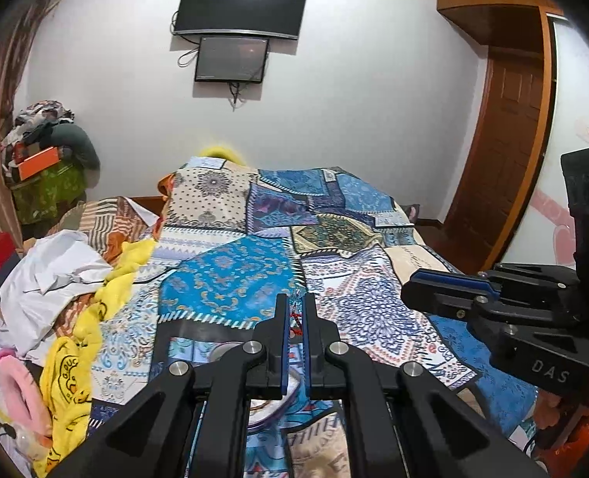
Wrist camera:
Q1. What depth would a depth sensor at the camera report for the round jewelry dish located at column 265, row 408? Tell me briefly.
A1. Somewhere near 18.7 centimetres.

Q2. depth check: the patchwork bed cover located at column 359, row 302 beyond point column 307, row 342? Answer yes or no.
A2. yes

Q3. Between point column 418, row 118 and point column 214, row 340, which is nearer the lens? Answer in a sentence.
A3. Point column 214, row 340 is the nearer one.

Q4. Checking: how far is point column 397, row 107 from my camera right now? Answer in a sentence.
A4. Its depth is about 145.5 centimetres.

